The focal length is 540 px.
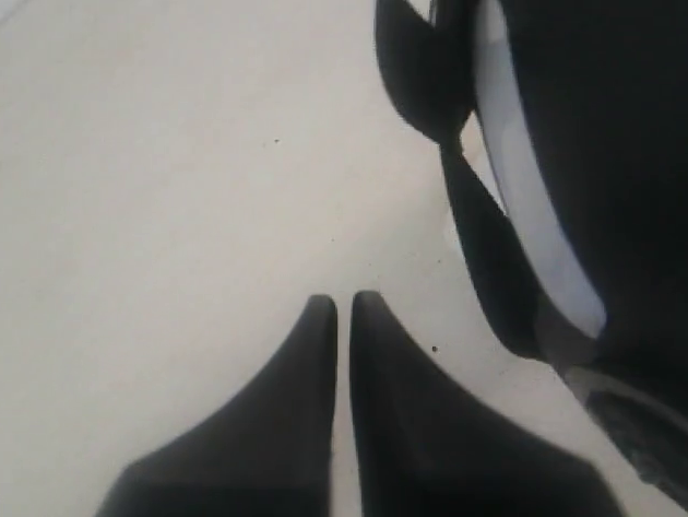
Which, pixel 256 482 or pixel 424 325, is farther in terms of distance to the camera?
pixel 424 325

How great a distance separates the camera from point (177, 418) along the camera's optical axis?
0.41 metres

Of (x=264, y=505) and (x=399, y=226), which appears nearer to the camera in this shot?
(x=264, y=505)

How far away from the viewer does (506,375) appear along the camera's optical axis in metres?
0.40

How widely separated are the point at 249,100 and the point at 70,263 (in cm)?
19.1

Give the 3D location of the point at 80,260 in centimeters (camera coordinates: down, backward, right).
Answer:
(0.1, -42.6, -20.7)

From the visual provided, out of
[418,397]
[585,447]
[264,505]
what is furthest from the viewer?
[585,447]

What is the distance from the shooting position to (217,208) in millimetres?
422

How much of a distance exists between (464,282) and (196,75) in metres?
0.27

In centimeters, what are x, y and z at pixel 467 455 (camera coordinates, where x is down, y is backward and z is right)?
(2.3, -6.6, 1.5)

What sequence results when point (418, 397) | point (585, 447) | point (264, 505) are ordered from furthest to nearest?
1. point (585, 447)
2. point (418, 397)
3. point (264, 505)

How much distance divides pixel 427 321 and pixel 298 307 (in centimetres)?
9.8

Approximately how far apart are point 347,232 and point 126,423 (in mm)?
220

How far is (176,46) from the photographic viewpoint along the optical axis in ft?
1.44

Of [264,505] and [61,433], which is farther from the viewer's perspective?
[61,433]

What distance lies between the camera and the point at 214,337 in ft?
1.36

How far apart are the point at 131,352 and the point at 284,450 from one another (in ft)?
1.27

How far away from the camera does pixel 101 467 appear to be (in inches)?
16.21

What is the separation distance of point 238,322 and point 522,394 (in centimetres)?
21.5

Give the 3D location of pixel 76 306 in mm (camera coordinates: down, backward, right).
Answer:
(37, -423, -207)

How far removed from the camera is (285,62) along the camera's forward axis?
0.43m

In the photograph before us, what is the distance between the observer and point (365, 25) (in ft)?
1.40

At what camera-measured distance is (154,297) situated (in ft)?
1.38
